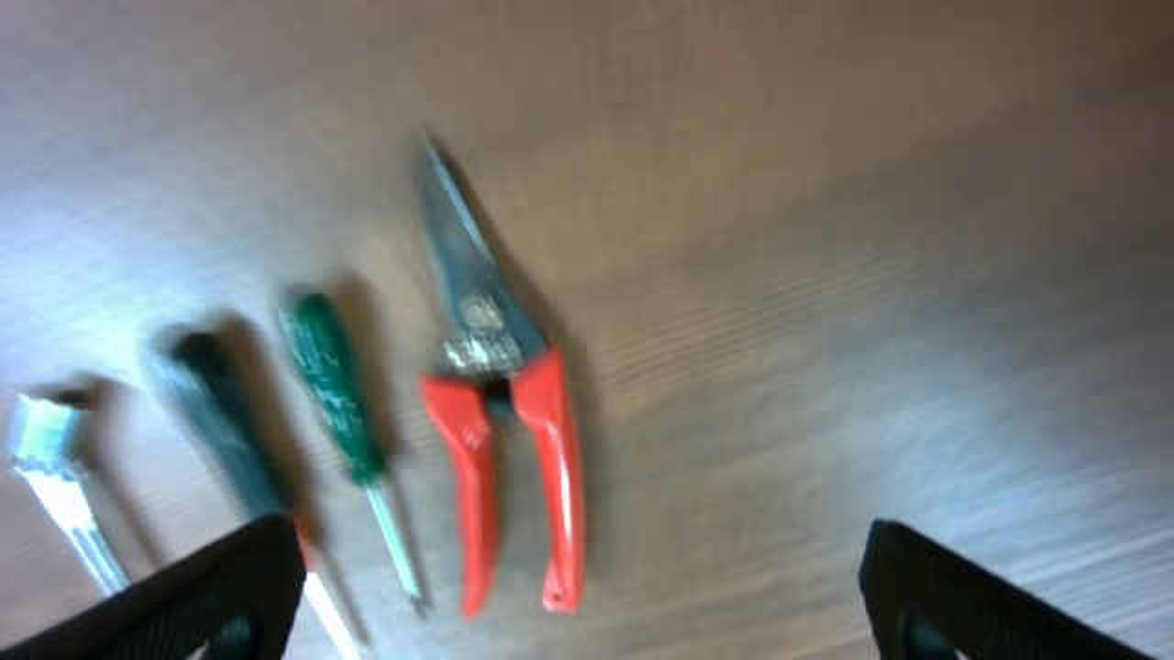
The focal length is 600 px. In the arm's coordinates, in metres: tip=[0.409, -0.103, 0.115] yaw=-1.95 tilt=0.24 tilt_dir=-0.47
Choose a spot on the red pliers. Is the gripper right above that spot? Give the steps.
Red pliers: pixel (499, 378)
Going straight down, the gripper lands at: (575, 360)
Offset right in the image ≈ -0.025 m
Offset up in the image ≈ -0.004 m
Image right, in the arm's axes = (cos(yaw), sin(yaw)) = (cos(-1.95), sin(-1.95)) = (-0.370, -0.929)
Image up, in the arm's axes = (-sin(yaw), cos(yaw)) = (0.929, -0.370)
Move = offset right * image right + offset up * image up = -0.025 * (-0.370, -0.929) + (-0.004) * (0.929, -0.370) = (0.006, 0.025) m
Goal = tip + move = (0.409, -0.103) + (0.006, 0.025) = (0.415, -0.078) m
Length of the move = sqrt(0.006^2 + 0.025^2) = 0.026 m
Lined up (within 0.02 m)? 0.026 >= 0.02, so no
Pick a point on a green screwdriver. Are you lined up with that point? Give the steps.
Green screwdriver: pixel (316, 336)
Going straight down, the gripper lands at: (575, 360)
Offset right in the image ≈ -0.086 m
Offset up in the image ≈ 0.011 m
Image right, in the arm's axes = (cos(yaw), sin(yaw)) = (cos(-1.95), sin(-1.95)) = (-0.370, -0.929)
Image up, in the arm's axes = (-sin(yaw), cos(yaw)) = (0.929, -0.370)
Move = offset right * image right + offset up * image up = -0.086 * (-0.370, -0.929) + 0.011 * (0.929, -0.370) = (0.042, 0.076) m
Goal = tip + move = (0.409, -0.103) + (0.042, 0.076) = (0.451, -0.027) m
Length of the move = sqrt(0.042^2 + 0.076^2) = 0.087 m
Lined up (within 0.02 m)? 0.087 >= 0.02, so no
